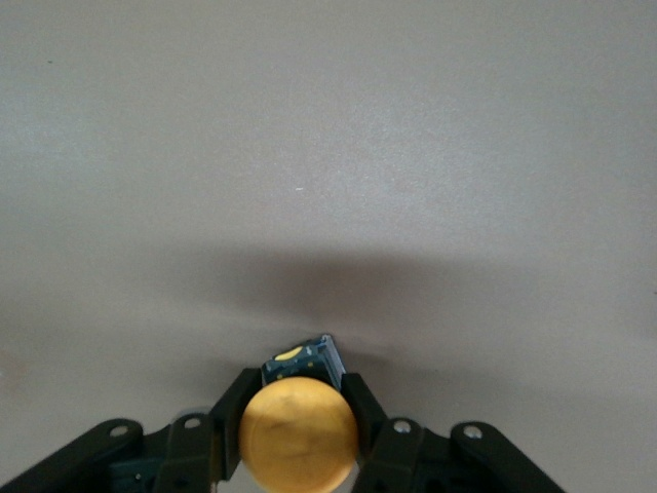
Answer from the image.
* **more distant of the point at column 445, row 314 / the point at column 259, row 469:** the point at column 445, row 314
* **the point at column 531, row 116 ↔ the point at column 401, row 78 distance:** 64 millimetres
* **the point at column 572, row 217 camera depth:** 187 millimetres
* **sensor-to-point at column 531, row 116 distance:** 186 millimetres
* **the point at column 401, row 78 camera range:** 190 millimetres
